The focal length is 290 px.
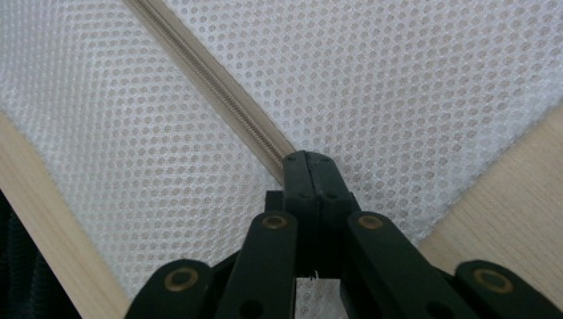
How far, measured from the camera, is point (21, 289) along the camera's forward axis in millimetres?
164

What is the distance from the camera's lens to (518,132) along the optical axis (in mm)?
102

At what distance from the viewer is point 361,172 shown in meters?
0.10

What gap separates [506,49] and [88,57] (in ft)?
0.58

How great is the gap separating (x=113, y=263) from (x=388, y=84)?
0.453 feet

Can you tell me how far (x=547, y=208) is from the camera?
0.321 ft

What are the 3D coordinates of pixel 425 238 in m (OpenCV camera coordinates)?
(0.052, 0.028, 0.102)

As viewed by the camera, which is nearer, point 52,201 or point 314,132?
point 314,132

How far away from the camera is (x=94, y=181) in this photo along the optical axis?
13.1 cm

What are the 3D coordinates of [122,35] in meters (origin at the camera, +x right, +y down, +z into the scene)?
(-0.074, -0.058, 0.135)

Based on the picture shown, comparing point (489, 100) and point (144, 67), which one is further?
point (144, 67)

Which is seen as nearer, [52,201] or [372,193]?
[372,193]

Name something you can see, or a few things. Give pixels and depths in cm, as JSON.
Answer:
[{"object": "zipper", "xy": [211, 80], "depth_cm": 12.5}]

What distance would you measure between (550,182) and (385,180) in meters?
0.06

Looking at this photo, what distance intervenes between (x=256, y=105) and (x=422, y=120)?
6.5cm

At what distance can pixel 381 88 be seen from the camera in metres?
0.11

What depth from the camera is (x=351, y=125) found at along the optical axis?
0.12m

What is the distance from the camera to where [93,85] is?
0.13 m
